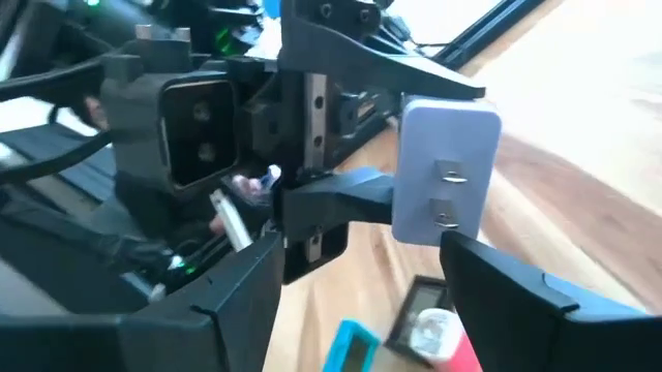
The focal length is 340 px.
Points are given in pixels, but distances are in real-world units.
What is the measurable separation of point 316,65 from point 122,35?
11.3cm

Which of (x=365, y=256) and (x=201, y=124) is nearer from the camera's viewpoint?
(x=201, y=124)

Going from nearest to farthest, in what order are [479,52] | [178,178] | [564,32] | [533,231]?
[178,178], [533,231], [564,32], [479,52]

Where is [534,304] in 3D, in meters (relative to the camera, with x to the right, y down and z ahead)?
(0.038, 0.023, 0.064)

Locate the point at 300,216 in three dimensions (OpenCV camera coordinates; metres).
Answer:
(-0.019, 0.015, 0.167)

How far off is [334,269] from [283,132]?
26.7cm

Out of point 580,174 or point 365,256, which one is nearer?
point 580,174

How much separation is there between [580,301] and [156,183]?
5.84 inches

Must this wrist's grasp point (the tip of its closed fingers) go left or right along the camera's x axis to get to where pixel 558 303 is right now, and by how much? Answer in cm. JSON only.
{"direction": "right", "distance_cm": 3.0}

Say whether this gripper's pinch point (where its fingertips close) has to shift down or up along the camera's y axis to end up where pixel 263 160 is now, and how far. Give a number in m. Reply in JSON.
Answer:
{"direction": "up", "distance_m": 0.032}

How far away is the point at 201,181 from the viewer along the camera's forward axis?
0.155m

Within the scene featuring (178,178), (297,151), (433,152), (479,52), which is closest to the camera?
(433,152)

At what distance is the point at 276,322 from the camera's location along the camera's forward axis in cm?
40.5

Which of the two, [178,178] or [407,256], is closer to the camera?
[178,178]

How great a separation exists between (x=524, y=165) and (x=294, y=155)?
0.773ft

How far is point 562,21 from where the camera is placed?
1.424 feet

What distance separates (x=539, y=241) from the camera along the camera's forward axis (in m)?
0.246

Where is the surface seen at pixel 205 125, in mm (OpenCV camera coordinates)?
(-61, -28, 153)

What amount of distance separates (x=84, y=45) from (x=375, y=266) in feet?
0.968

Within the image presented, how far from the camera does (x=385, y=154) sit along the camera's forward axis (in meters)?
0.515

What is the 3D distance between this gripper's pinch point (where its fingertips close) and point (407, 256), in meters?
0.236

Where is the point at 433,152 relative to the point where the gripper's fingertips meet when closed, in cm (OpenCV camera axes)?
(2.1, -3.0, 0.3)

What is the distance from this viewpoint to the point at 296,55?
0.139m

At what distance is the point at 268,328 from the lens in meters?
0.088

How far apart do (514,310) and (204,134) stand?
138 millimetres

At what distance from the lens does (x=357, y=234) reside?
419 mm

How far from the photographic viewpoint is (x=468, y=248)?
3.51 inches
